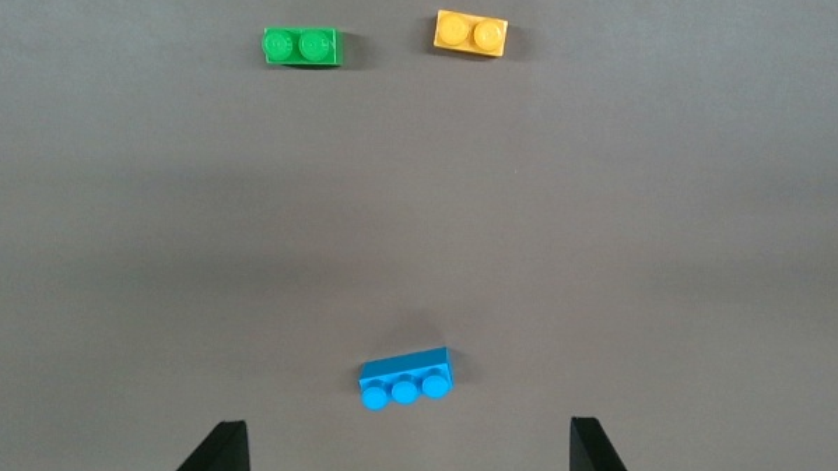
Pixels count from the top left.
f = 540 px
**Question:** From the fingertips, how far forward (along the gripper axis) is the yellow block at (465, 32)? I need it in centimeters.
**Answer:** 32.3 cm

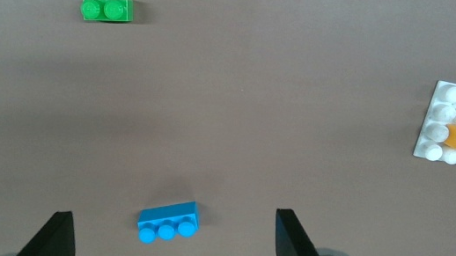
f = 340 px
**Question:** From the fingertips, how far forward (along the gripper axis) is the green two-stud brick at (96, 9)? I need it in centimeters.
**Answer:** 31.2 cm

